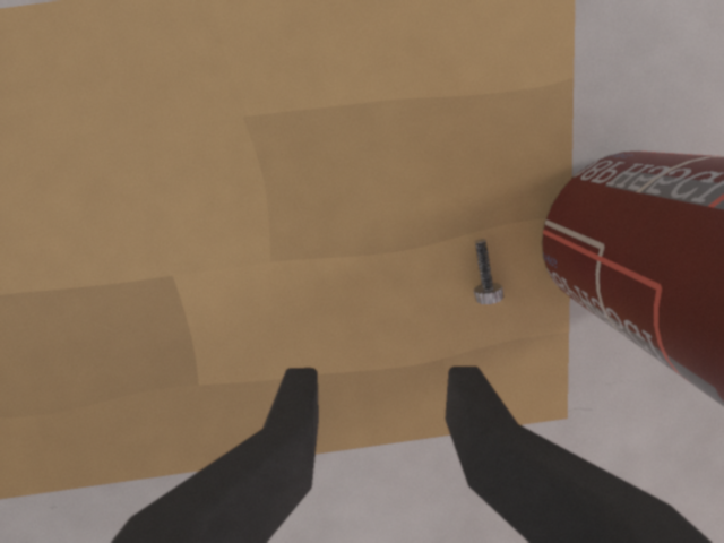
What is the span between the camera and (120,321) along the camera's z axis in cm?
18.8

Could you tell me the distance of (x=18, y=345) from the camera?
0.189 metres

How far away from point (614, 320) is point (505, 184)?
0.067m

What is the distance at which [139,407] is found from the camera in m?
0.201

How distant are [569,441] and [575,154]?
5.55 inches

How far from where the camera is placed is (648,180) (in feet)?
0.444

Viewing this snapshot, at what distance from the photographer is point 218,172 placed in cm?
17.1

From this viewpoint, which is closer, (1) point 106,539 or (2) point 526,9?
(2) point 526,9

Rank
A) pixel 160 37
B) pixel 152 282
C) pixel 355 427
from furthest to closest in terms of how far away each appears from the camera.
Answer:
pixel 355 427 → pixel 152 282 → pixel 160 37

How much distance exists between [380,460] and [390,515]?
35mm

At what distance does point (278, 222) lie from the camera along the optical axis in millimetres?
178

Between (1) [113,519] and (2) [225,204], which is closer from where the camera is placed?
(2) [225,204]

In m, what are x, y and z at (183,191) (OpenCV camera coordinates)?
(-0.070, -0.032, 0.173)

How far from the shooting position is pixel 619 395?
21.3 centimetres

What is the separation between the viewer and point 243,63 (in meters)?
0.160

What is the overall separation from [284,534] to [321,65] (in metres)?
0.226

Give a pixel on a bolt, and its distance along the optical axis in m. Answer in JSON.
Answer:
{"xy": [487, 286], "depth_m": 0.183}

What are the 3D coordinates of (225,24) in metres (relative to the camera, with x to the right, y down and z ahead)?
(-0.049, -0.088, 0.156)
